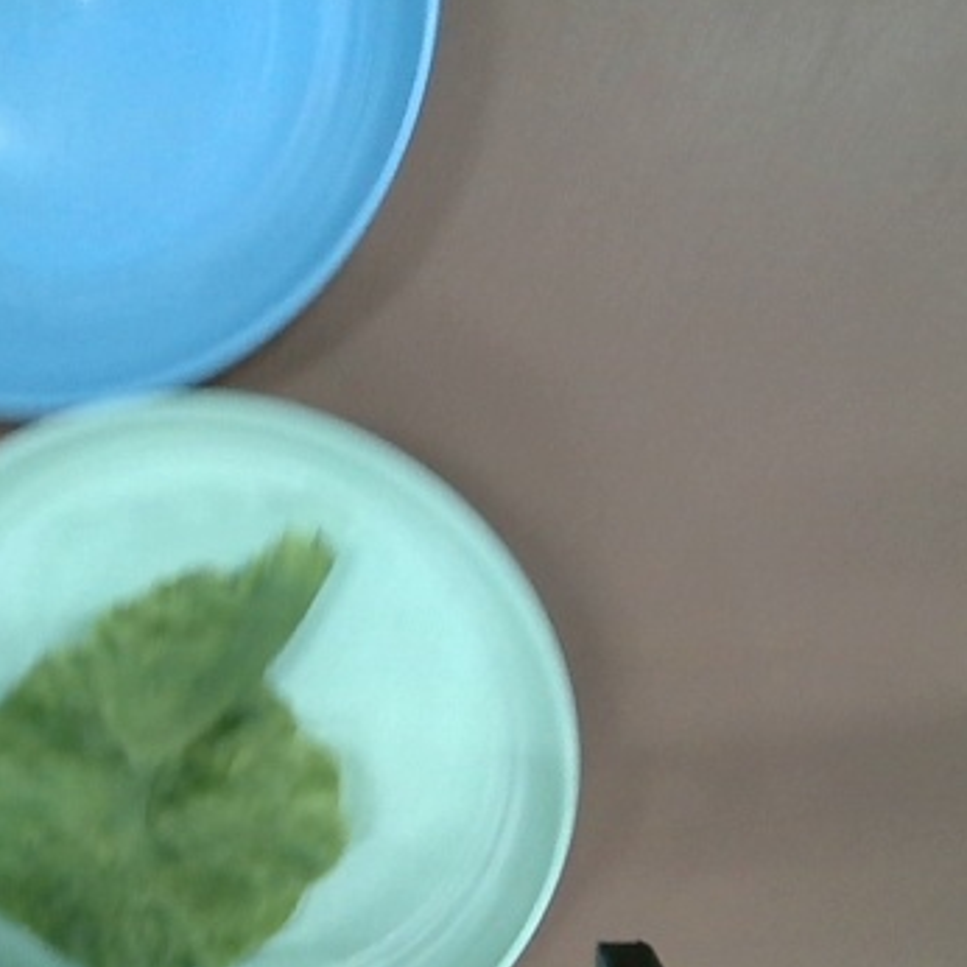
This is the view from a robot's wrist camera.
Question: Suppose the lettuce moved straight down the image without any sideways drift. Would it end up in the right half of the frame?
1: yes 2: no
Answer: 2: no

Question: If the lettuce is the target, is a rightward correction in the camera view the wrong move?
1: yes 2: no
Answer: 1: yes

